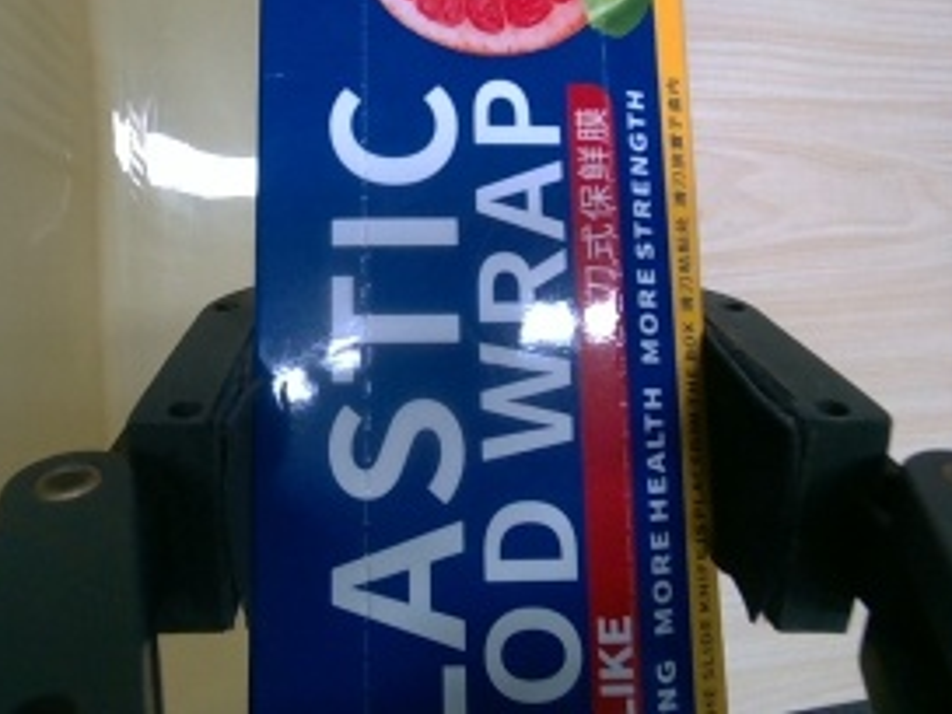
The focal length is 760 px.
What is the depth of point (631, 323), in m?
0.09
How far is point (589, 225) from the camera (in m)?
0.09
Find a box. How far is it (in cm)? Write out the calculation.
Position in the image: (484, 572)
Opposite edges: (260, 294), (698, 294)
Apparent size = 698 - 260 = 438 px
Physical size ~ 5.0 cm
Depth = focal length * physical size / apparent size = 760 * 5.0 / 438 = 8.7 cm
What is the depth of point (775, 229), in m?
0.35
